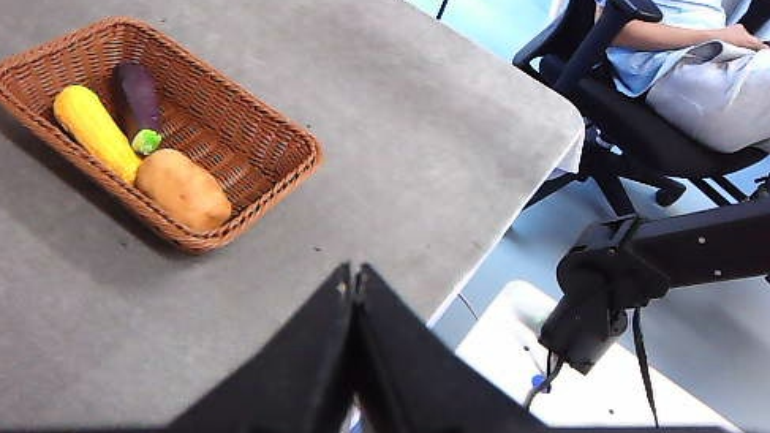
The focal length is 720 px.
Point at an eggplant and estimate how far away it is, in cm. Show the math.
Pixel: (136, 86)
Endpoints: (118, 111), (159, 105)
Span in the image = sqrt((159 - 118)^2 + (111 - 105)^2) = 41 px
Physical span ≈ 4.2 cm
Depth = focal length * physical span / span in the image = 720 * 4.2 / 41 = 73.8 cm
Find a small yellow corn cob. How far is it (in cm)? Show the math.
Pixel: (79, 109)
Endpoints: (61, 92), (137, 168)
Span in the image = sqrt((137 - 61)^2 + (168 - 92)^2) = 107 px
Physical span ≈ 10.6 cm
Depth = focal length * physical span / span in the image = 720 * 10.6 / 107 = 71.3 cm
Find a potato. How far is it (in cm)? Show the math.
Pixel: (185, 190)
Endpoints: (147, 156), (221, 222)
Span in the image = sqrt((221 - 147)^2 + (222 - 156)^2) = 99 px
Physical span ≈ 9.3 cm
Depth = focal length * physical span / span in the image = 720 * 9.3 / 99 = 67.6 cm
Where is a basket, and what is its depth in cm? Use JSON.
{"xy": [258, 154], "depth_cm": 75.4}
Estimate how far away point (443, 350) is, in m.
0.096
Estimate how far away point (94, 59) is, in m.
0.764
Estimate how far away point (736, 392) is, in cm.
183.5
